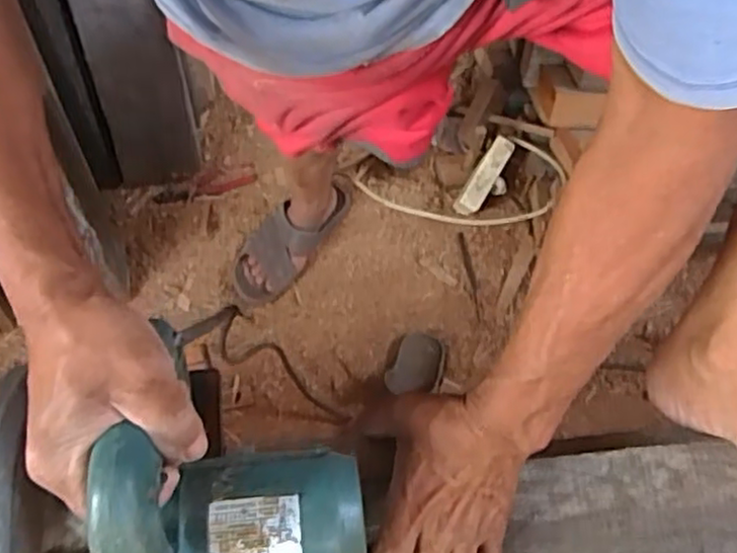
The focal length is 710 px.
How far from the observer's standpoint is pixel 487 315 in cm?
133.2

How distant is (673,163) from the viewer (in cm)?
36.4

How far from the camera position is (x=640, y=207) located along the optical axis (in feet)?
1.25

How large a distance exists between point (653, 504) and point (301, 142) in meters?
0.56

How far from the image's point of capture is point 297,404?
1268 mm

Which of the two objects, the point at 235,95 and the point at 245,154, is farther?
the point at 245,154

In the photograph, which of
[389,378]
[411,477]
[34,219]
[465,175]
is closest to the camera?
[34,219]

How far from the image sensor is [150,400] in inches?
13.90

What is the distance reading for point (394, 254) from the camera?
1.35 meters

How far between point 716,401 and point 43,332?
0.46 m

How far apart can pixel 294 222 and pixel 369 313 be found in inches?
8.59

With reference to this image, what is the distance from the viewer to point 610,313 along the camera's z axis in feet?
1.35

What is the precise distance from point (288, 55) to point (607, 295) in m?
0.30

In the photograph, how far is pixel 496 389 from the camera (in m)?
0.45

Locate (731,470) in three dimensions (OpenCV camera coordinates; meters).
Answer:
(0.270, 0.144, 0.530)

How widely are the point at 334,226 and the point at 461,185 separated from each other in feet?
0.84

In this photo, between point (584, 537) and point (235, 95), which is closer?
point (584, 537)

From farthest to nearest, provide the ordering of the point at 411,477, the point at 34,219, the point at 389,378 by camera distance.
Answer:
the point at 389,378
the point at 411,477
the point at 34,219

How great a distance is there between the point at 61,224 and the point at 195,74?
1.13 meters

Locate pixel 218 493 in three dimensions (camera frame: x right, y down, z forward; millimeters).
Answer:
(-88, 127, 416)

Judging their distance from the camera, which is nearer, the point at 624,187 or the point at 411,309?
the point at 624,187

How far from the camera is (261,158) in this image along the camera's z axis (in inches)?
55.20

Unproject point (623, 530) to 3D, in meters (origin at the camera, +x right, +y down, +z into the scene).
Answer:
(0.183, 0.182, 0.513)
